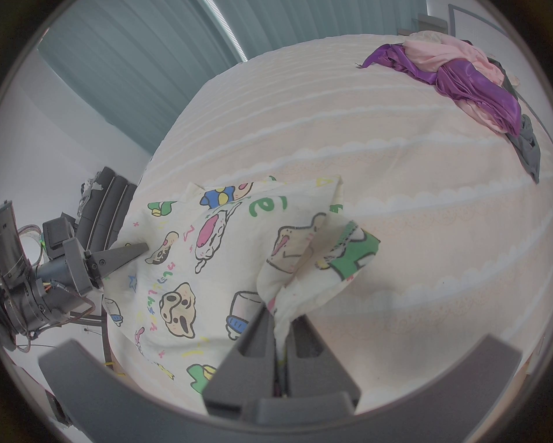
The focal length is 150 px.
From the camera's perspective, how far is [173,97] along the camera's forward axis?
1.043 meters

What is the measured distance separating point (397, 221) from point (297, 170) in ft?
0.366

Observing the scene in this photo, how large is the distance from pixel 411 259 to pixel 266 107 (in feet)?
1.057

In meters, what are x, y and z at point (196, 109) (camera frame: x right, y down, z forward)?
(-0.320, -0.447, 0.468)

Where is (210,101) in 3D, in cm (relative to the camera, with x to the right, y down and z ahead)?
(-23.9, -43.1, 42.7)

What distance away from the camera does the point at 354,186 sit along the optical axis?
5.13 inches

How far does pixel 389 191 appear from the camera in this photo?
0.381 ft

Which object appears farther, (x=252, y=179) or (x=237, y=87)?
(x=237, y=87)

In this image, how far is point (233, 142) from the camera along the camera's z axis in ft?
0.764

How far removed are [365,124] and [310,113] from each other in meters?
0.084

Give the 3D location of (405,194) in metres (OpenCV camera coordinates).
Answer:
(0.117, -0.024, 0.110)

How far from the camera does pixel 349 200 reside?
5.00 inches

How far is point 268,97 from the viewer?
269 mm

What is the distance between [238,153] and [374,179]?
0.186 metres

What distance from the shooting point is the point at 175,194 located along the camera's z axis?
9.51 inches

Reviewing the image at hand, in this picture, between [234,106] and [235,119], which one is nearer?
[235,119]

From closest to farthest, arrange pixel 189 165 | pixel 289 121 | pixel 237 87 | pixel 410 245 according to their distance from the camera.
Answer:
pixel 410 245
pixel 289 121
pixel 189 165
pixel 237 87

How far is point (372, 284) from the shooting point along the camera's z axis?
95mm

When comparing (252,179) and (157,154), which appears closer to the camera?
(252,179)

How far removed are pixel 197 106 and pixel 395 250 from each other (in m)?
0.748

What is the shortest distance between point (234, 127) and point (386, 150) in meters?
0.258

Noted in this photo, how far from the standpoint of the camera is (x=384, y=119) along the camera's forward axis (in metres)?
0.147

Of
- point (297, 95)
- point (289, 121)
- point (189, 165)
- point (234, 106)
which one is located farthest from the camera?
point (234, 106)
